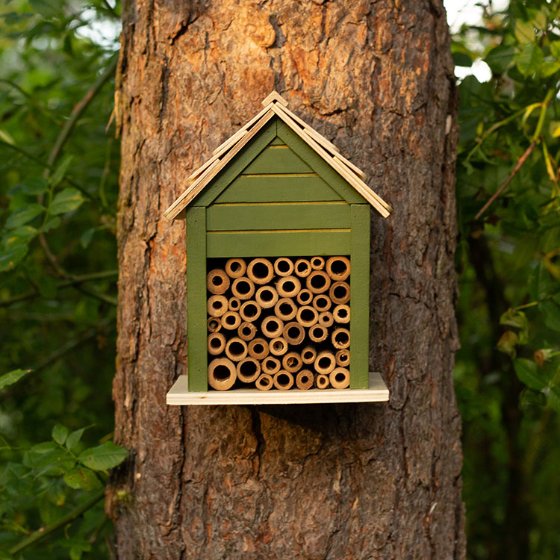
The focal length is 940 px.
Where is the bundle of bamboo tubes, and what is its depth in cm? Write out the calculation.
Pixel: (279, 323)
Edges: (207, 328), (349, 319)
Span in the image = sqrt((349 - 207)^2 + (328 - 319)^2) = 142 px
True span ≈ 11.5 cm
Distance = focal length * true span / span in the image = 940 * 11.5 / 142 = 76.1 cm
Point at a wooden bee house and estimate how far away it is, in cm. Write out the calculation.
Pixel: (277, 269)
Edges: (277, 94), (277, 401)
Span in the image = 401 - 94 = 307 px
True span ≈ 24.8 cm
Distance = focal length * true span / span in the image = 940 * 24.8 / 307 = 75.9 cm
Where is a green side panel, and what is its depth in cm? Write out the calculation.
Pixel: (196, 297)
Edges: (196, 206), (197, 390)
Span in the image = sqrt((197 - 196)^2 + (390 - 206)^2) = 184 px
True span ≈ 14.8 cm
Distance = focal length * true span / span in the image = 940 * 14.8 / 184 = 75.6 cm
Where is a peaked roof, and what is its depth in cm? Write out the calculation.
Pixel: (251, 131)
Edges: (188, 178), (361, 169)
Span in the image = sqrt((361 - 188)^2 + (178 - 169)^2) = 173 px
True span ≈ 13.8 cm
Distance = focal length * true span / span in the image = 940 * 13.8 / 173 = 75.0 cm
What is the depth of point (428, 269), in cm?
86.2
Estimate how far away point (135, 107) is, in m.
0.88
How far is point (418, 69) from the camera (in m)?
0.86
